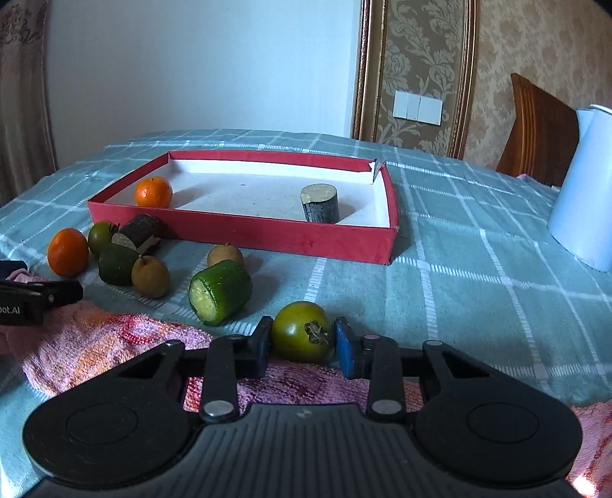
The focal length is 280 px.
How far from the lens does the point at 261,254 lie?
235 millimetres

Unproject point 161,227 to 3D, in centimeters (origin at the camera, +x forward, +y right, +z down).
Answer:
(23.8, -12.9, -2.5)

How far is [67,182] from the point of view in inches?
15.14

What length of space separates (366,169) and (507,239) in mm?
207

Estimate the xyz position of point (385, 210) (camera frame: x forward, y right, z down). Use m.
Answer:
(0.283, 0.084, -0.046)

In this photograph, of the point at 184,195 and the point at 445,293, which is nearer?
the point at 445,293

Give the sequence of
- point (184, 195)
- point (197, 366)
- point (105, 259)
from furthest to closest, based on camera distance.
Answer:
point (184, 195) > point (105, 259) > point (197, 366)

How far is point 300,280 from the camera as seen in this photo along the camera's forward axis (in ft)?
0.698

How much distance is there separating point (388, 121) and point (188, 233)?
779 millimetres

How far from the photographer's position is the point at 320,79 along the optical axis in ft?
2.623

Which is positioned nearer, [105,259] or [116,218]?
[105,259]

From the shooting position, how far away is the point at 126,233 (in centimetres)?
19.9

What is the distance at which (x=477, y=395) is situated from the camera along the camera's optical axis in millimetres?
54

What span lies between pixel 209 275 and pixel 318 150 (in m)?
0.424

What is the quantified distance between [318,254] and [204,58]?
0.881 meters

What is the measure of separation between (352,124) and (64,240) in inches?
32.07

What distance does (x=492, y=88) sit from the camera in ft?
2.481

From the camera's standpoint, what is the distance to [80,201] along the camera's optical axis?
320mm

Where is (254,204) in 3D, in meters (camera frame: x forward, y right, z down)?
(0.310, -0.053, -0.056)

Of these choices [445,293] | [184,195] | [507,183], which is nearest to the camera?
[445,293]

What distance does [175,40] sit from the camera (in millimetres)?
683

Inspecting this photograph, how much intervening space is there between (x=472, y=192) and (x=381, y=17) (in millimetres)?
629

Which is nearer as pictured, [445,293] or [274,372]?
[274,372]
